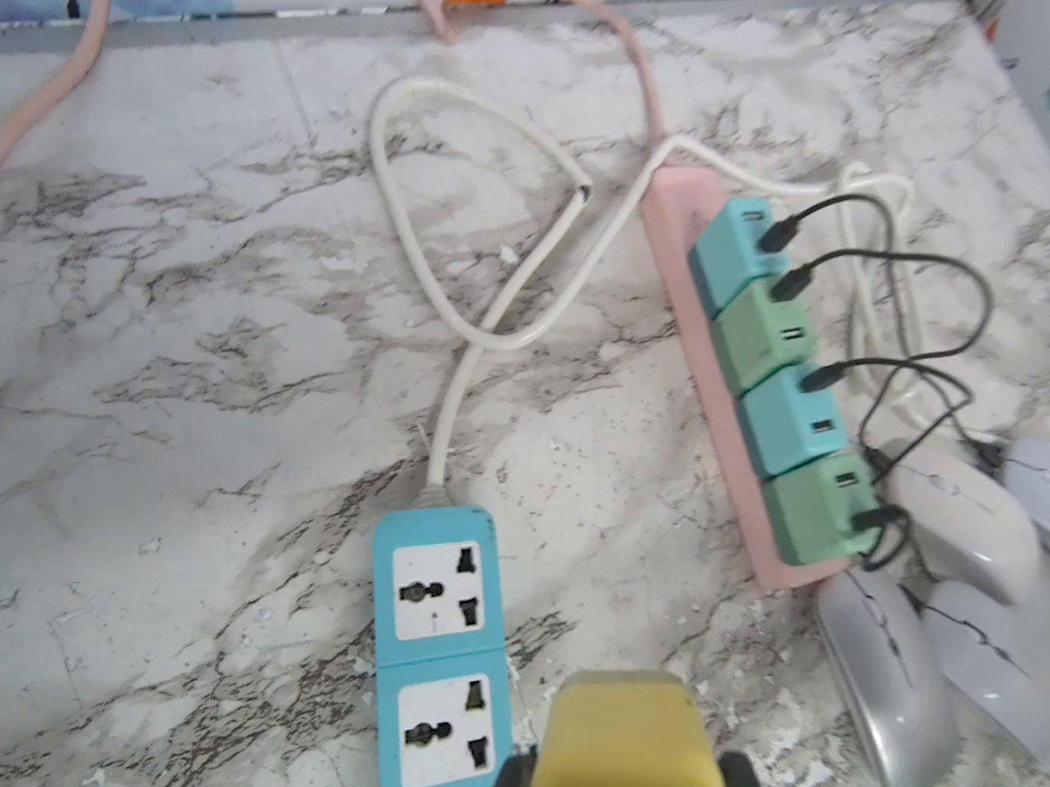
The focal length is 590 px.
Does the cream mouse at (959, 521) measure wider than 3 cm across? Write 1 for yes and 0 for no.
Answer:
1
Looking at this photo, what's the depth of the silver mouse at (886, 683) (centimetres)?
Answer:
30 cm
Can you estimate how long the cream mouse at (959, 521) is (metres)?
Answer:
0.10 m
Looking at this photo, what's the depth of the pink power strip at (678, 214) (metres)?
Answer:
0.33 m
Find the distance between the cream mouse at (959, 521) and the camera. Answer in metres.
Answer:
0.34 m
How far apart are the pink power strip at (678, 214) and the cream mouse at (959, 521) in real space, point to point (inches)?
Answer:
9 in
